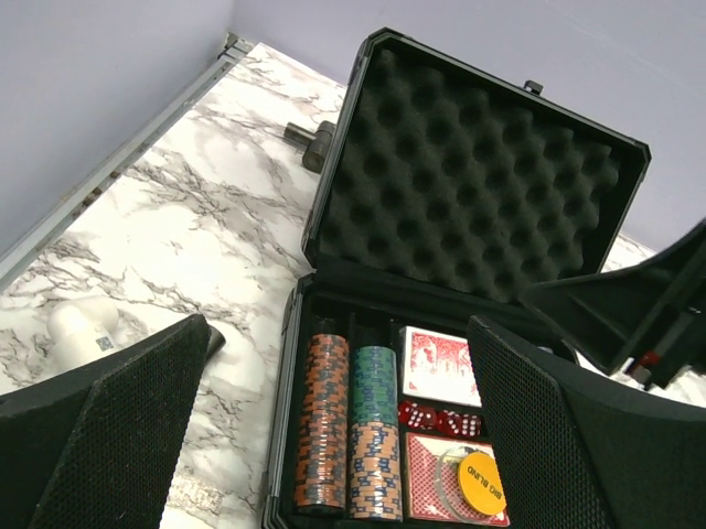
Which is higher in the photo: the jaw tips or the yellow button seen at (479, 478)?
the jaw tips
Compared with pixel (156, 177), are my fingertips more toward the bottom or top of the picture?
bottom
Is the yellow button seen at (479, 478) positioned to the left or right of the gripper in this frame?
right
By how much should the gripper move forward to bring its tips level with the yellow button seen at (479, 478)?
roughly 0.5 inches
